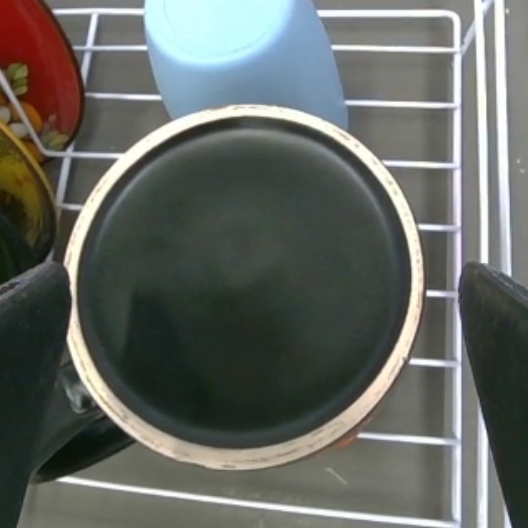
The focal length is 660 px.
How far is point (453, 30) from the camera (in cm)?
33.8
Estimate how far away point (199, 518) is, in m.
0.283
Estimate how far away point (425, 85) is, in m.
0.331
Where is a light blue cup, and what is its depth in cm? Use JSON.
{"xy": [242, 25], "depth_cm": 21.3}
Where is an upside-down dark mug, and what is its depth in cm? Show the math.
Position in the image: (244, 283)
Edges: (238, 105), (253, 468)
Apparent span = sqrt((253 - 238)**2 + (468 - 105)**2) = 363 px
Real span ~ 9.9 cm
Depth = focal length * real span / apparent span = 660 * 9.9 / 363 = 18.0 cm
